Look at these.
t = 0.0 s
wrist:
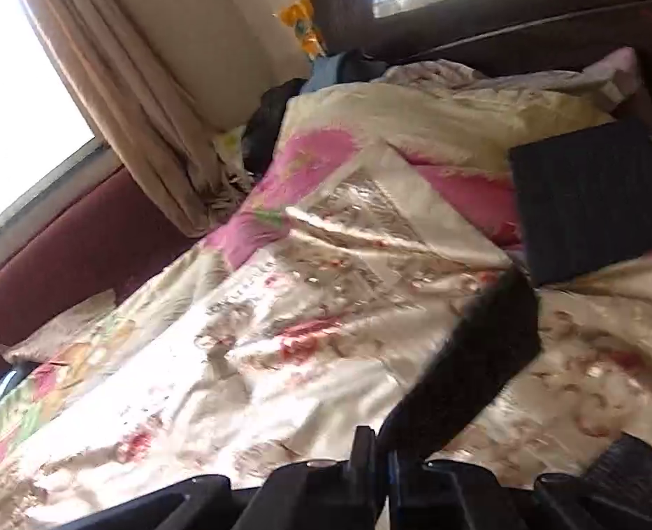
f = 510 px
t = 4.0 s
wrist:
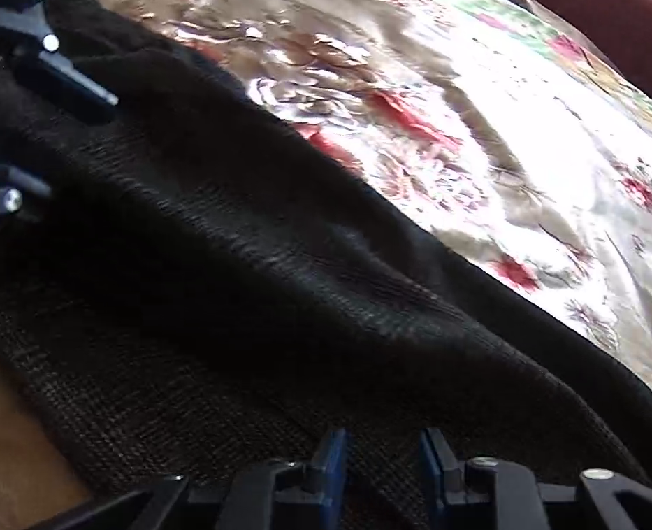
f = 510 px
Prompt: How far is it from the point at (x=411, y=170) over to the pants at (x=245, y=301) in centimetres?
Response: Best guess: 22.0 centimetres.

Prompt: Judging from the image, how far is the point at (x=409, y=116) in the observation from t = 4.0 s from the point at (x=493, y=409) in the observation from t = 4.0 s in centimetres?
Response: Around 31.1 centimetres.

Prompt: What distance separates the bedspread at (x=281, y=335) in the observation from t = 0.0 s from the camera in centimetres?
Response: Maybe 62.9 centimetres.

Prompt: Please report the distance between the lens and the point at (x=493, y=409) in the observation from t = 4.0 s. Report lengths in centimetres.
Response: The depth is 17.1 centimetres.

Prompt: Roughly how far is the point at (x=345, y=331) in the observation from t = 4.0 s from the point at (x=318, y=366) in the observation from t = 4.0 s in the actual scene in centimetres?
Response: It's about 1.5 centimetres.

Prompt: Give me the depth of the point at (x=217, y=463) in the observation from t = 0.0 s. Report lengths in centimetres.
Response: Estimated at 49.4 centimetres.

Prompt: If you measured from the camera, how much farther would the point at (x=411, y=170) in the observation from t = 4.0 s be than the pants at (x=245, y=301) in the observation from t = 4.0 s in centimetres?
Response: Around 18.6 centimetres deeper.

